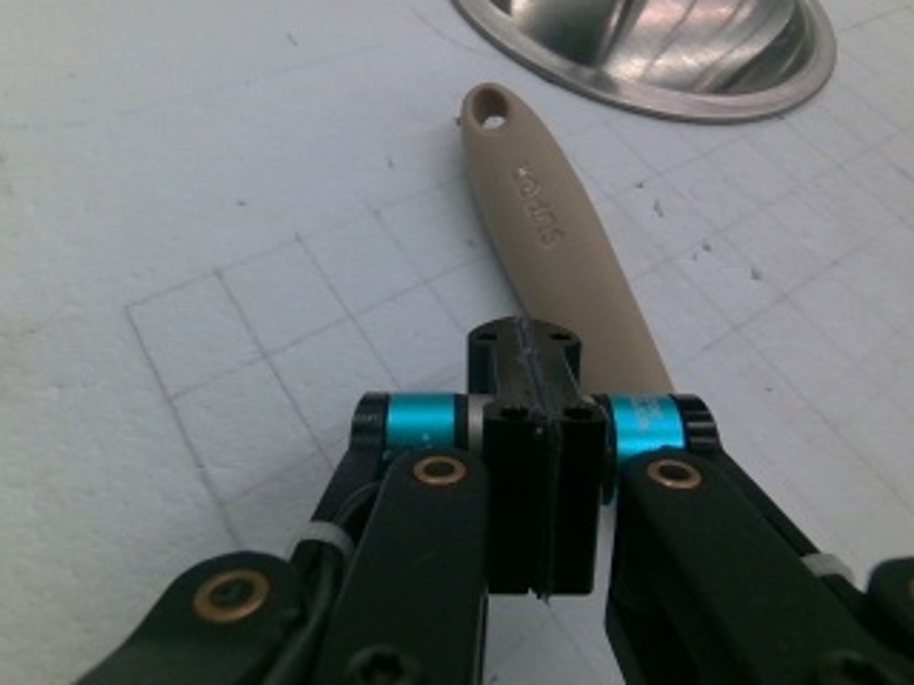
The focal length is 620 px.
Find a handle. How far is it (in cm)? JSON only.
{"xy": [529, 195], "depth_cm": 14.5}
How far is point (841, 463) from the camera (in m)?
0.134
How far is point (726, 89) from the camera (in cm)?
19.6
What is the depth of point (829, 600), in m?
0.047
